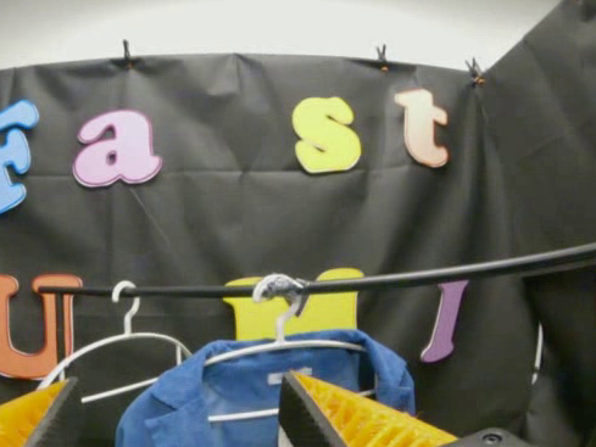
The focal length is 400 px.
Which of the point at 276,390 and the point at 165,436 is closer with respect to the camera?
the point at 165,436

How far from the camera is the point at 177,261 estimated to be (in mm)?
808

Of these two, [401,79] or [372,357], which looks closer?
[372,357]

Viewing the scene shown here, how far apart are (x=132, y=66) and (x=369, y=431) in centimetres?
104.7

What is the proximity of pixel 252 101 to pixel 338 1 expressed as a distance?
50.74 inches

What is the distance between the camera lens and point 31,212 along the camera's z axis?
73.3 centimetres

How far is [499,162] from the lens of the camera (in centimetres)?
97.9

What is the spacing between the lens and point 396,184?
3.206 ft

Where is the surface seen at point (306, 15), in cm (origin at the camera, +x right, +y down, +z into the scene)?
(11.5, -114.4, 167.6)

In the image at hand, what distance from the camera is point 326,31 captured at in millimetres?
1674

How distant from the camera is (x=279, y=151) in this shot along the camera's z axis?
0.937 m

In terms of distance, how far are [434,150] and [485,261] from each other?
0.356 m

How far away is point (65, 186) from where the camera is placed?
77.1cm

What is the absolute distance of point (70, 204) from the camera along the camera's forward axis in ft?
2.515

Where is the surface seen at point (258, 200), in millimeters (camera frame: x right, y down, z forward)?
(-89, -60, 895)

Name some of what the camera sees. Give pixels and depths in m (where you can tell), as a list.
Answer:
- empty white hanger [117,351]
- black rail [379,281]: 0.405 m

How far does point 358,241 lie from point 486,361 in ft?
1.682
